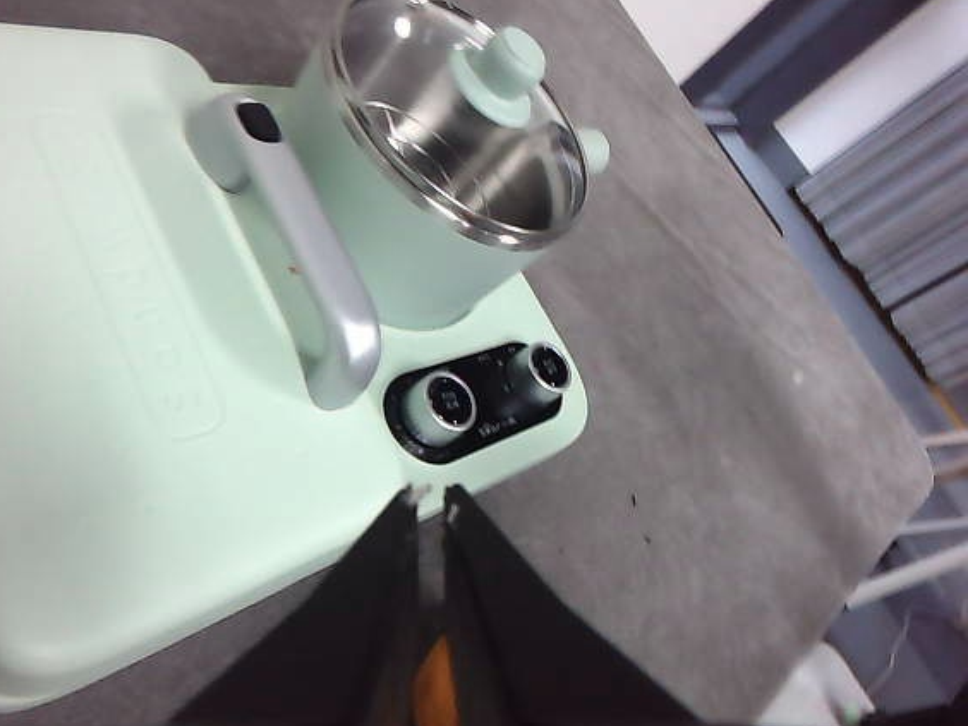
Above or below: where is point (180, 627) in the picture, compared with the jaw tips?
Below
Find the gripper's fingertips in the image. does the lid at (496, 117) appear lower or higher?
Higher
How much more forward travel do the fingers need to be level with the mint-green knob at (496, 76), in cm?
Roughly 27.5 centimeters
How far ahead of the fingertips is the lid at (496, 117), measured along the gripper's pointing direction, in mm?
Roughly 271 millimeters
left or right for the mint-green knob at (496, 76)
Right
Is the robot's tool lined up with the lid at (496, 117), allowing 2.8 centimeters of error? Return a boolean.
False
